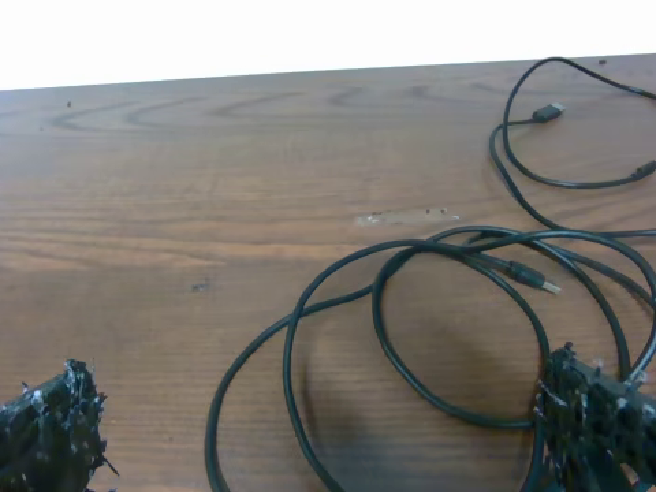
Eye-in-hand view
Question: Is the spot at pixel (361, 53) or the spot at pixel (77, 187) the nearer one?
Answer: spot at pixel (77, 187)

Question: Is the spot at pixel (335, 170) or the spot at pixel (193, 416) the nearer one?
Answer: spot at pixel (193, 416)

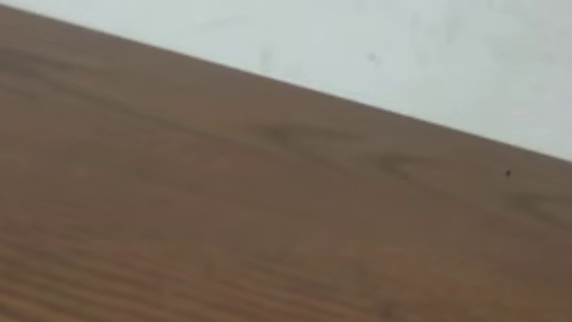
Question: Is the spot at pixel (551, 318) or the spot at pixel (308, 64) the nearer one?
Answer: spot at pixel (551, 318)

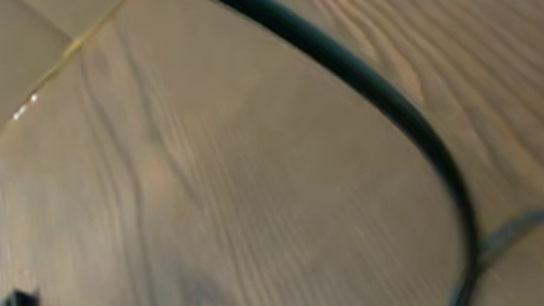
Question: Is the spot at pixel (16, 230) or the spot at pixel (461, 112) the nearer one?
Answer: spot at pixel (461, 112)

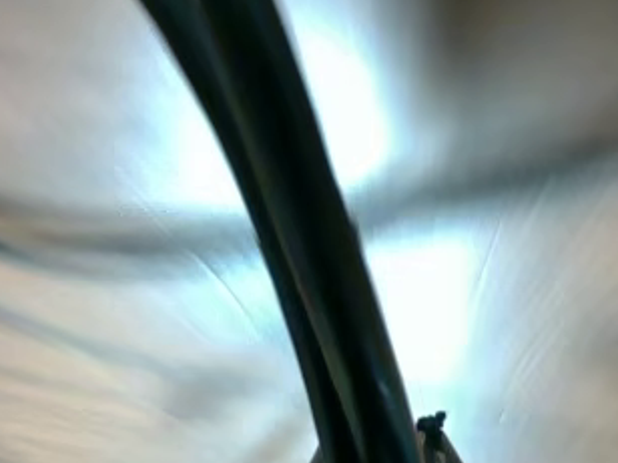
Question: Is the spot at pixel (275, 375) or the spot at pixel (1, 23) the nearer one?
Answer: spot at pixel (1, 23)

